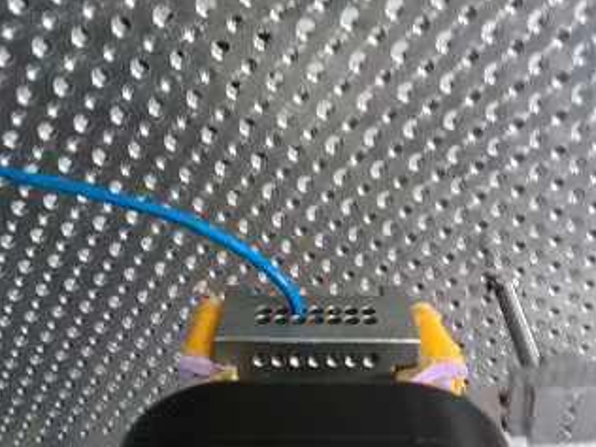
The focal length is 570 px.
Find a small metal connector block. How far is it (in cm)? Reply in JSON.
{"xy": [349, 340], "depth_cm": 11.1}
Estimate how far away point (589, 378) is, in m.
0.237
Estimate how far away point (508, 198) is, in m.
0.310
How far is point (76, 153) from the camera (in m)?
0.297
